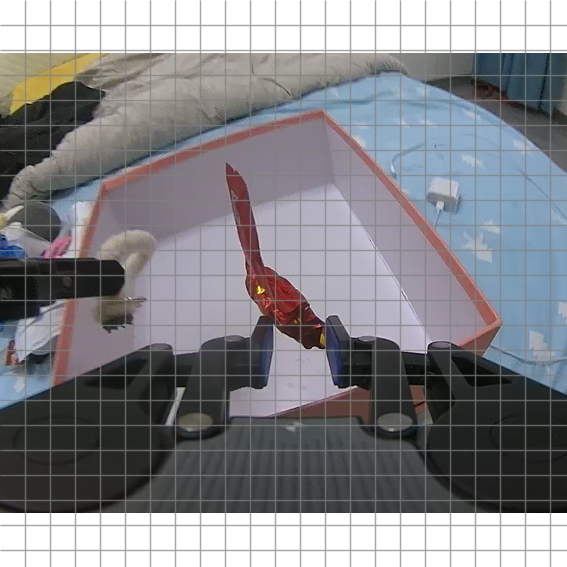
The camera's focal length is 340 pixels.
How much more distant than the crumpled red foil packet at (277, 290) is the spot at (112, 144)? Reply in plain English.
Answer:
Around 428 millimetres, I think.
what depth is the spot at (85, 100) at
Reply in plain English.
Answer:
The spot at (85, 100) sits about 735 millimetres away.
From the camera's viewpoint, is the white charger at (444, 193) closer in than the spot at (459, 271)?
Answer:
no
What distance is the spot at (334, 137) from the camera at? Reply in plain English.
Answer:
Looks like 377 millimetres.
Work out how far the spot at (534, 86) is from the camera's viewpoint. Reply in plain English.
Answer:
1312 millimetres.
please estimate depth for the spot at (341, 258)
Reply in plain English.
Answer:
It's 382 millimetres away.
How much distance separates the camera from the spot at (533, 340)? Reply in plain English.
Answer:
About 269 millimetres from the camera.
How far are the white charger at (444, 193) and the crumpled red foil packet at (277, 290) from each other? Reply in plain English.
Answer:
About 346 millimetres.
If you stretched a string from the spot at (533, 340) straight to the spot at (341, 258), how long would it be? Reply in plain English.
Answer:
Straight line: 232 millimetres.
